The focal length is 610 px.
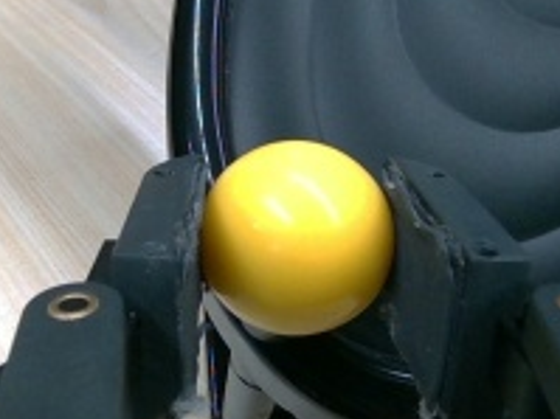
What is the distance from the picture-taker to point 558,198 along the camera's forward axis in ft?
0.483

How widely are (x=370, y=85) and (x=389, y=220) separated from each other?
6.6 cm

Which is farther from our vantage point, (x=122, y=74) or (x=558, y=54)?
(x=122, y=74)

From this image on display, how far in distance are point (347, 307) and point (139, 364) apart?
3.4cm

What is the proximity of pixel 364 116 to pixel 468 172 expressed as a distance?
2.8 cm

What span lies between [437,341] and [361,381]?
30 millimetres

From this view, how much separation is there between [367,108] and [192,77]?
0.149ft

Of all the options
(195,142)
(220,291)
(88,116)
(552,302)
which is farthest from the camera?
(88,116)

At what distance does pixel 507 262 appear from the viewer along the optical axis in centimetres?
7.3

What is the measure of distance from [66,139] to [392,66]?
0.170 m

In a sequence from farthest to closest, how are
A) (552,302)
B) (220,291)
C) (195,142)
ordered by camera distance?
(195,142), (220,291), (552,302)

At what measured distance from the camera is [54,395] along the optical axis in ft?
0.182

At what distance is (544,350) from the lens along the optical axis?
66 mm

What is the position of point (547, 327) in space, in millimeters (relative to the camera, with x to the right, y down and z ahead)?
(28, 12, 66)

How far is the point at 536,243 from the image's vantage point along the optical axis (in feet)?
0.455

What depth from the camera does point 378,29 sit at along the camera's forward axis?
154 mm

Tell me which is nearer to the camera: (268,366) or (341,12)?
(268,366)

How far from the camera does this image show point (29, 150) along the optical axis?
26.3 centimetres

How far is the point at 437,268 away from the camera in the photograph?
7.9cm

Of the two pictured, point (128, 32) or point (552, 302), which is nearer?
point (552, 302)

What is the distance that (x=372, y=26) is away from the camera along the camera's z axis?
15.4 centimetres

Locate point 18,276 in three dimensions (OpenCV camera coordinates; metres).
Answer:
(-0.101, 0.026, 0.232)

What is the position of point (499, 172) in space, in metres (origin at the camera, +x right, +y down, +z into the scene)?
(0.052, -0.009, 0.148)
